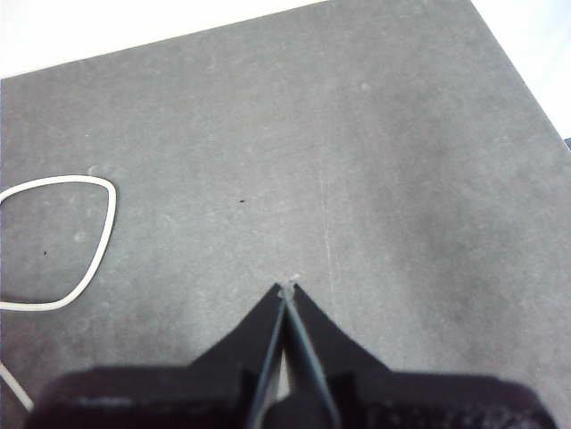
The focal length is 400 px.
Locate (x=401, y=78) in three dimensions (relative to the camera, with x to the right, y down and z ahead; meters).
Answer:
(0.136, -0.170, 0.507)

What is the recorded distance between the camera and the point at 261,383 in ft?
0.264

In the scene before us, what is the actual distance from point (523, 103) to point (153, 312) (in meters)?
0.477

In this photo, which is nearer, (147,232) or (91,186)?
(147,232)

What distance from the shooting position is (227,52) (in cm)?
55.0

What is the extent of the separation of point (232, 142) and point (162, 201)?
10.8cm

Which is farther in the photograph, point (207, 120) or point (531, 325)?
point (207, 120)

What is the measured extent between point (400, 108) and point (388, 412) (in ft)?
1.559

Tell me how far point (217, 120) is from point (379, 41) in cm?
24.0

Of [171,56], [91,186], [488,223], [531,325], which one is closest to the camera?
[531,325]

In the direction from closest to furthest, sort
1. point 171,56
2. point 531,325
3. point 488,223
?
point 531,325, point 488,223, point 171,56

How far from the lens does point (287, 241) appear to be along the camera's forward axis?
429mm

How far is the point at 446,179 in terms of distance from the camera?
1.454ft

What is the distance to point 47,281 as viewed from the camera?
43.1 cm

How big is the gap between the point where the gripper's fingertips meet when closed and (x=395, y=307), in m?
0.284

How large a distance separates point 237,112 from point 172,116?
0.083m

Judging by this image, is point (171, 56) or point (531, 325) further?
point (171, 56)

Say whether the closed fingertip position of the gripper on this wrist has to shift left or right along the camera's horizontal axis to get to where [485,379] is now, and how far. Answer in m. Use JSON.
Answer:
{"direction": "right", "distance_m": 0.028}

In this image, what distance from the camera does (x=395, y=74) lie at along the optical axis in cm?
51.0

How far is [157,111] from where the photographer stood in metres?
0.516

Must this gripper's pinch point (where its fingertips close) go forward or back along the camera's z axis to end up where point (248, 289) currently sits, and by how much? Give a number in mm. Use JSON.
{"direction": "forward", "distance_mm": 278}

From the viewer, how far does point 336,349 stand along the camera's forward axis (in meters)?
0.088

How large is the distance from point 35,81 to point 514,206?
0.624 metres

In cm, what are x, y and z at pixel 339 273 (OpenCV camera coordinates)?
(4.8, 6.1, 41.0)

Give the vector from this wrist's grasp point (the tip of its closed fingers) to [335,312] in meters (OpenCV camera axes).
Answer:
(0.042, 0.071, 0.260)

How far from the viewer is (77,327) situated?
40.8 cm

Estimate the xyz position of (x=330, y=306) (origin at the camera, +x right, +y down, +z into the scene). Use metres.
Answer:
(0.037, 0.092, 0.397)
